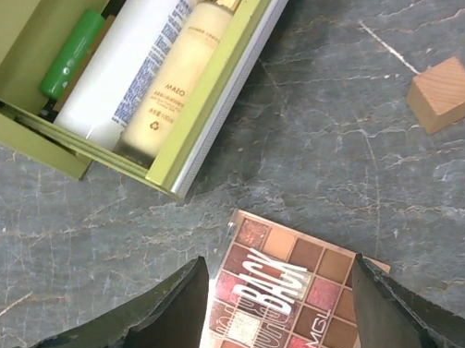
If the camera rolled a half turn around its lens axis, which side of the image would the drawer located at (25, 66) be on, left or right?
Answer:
Right
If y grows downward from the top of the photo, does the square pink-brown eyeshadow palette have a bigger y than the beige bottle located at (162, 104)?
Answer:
Yes
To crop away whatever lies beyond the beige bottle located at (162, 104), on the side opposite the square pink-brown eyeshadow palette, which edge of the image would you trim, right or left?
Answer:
Left
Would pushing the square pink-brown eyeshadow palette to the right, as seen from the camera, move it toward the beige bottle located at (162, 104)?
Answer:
No
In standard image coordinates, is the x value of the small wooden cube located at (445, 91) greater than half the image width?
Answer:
Yes
